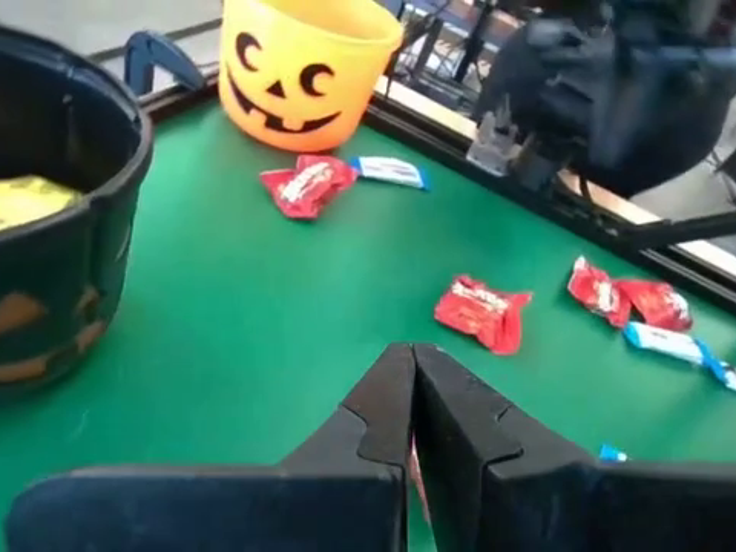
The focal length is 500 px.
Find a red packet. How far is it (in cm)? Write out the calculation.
Position in the image: (477, 312)
Edges: (438, 303), (519, 325)
Size in the image = √((519 - 438)² + (325 - 303)²) = 84 px
True size ≈ 7.2 cm
Distance = focal length · true size / size in the image = 500 · 7.2 / 84 = 42.9 cm
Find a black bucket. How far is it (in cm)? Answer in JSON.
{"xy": [0, 108], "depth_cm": 27.8}
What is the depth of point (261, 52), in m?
0.428
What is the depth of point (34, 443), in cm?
25.0
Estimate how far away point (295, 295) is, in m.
0.381
